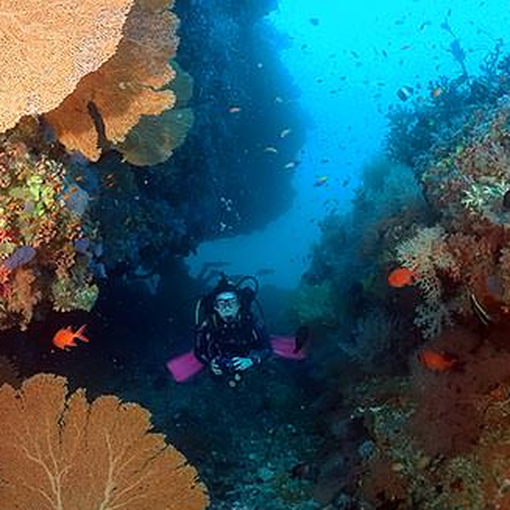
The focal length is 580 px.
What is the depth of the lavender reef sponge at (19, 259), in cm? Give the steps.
Endpoints: (8, 270), (32, 246)
Real span ≈ 26.8 cm
Apparent span = √((32 − 8)² + (270 − 246)²) = 34 px
Distance = focal length × real span ÷ apparent span = 580 × 26.8 ÷ 34 = 457.2 cm
